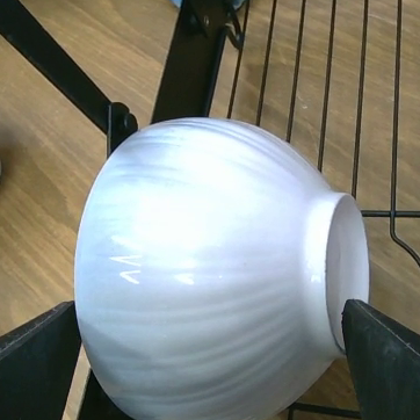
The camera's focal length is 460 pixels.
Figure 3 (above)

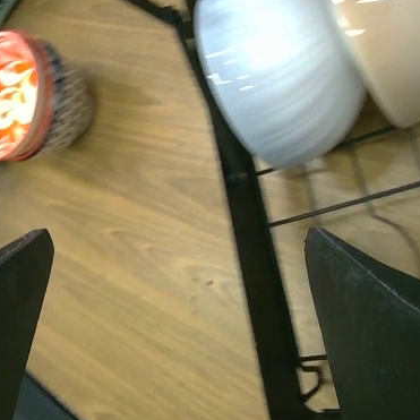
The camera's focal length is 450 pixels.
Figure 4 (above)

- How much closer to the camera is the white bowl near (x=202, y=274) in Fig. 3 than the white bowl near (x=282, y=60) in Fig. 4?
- 90mm
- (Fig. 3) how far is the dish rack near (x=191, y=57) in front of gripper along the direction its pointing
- about 143mm
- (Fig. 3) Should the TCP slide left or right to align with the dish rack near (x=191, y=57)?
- left
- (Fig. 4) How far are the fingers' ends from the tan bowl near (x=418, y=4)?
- about 137mm
